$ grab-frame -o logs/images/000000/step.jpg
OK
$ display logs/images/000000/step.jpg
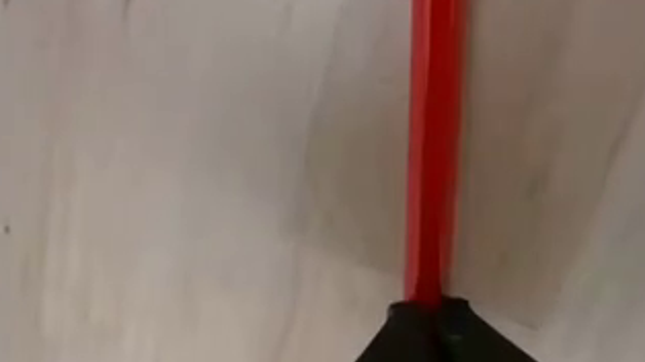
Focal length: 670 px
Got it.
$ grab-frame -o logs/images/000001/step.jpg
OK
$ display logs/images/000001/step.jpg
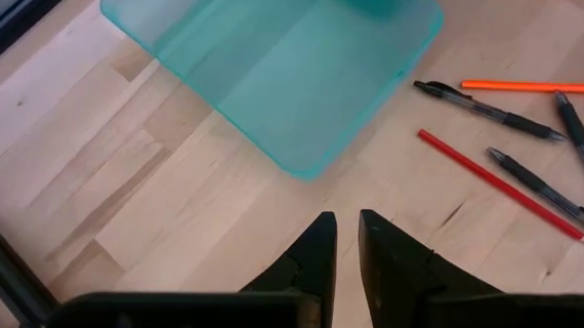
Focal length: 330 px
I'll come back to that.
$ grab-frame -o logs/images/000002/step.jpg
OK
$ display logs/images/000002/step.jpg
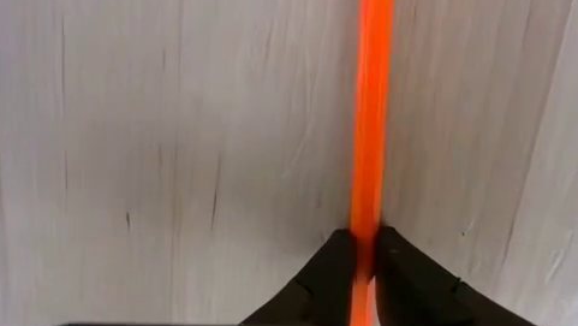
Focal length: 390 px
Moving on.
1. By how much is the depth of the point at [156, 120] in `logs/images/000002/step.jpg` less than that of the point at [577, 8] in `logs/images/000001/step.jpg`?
0.226 m
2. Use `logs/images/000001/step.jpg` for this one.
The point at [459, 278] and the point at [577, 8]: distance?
approximately 0.407 m
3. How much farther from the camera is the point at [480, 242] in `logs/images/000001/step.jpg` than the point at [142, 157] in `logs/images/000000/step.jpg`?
0.157 m
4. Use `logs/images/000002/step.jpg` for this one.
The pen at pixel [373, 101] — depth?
approximately 0.089 m
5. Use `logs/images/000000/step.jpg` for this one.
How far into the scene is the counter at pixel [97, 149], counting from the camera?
approximately 0.123 m
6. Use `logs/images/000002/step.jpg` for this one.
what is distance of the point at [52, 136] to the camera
approximately 0.098 m
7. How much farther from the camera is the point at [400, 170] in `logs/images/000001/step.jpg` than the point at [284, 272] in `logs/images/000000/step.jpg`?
0.183 m
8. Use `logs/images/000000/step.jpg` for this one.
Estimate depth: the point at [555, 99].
approximately 0.097 m
